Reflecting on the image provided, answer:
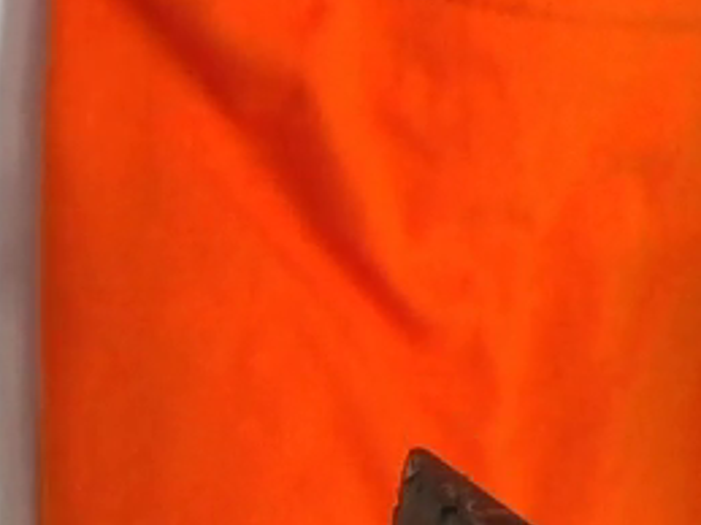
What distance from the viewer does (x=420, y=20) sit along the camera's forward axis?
239 millimetres

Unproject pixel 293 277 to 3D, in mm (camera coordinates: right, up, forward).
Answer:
(-13, -3, 241)

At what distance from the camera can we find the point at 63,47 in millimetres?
199

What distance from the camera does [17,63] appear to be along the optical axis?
0.650ft

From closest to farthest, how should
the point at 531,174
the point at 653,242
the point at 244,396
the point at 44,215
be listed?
the point at 44,215 → the point at 244,396 → the point at 531,174 → the point at 653,242

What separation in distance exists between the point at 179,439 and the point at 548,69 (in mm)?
126

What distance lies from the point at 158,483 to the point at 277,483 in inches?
1.26

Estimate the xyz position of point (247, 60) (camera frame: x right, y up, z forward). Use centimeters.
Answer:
(-2.1, 4.0, 21.6)

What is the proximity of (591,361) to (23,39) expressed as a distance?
0.608ft

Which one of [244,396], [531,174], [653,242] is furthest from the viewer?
[653,242]

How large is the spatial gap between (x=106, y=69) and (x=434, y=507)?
0.119 meters

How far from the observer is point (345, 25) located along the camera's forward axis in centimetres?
22.7

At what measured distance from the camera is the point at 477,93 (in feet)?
0.837

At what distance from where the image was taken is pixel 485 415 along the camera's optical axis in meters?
0.282

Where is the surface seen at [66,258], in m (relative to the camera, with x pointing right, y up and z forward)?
(-0.056, 0.001, 0.205)

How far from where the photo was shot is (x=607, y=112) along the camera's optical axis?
0.287 meters

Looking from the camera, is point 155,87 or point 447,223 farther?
point 447,223

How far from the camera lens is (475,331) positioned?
275 mm

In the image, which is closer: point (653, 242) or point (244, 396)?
point (244, 396)

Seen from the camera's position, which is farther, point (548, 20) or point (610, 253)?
point (610, 253)

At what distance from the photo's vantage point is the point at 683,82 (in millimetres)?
301

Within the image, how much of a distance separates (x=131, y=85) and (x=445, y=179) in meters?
0.083

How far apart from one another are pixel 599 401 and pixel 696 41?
0.335 ft
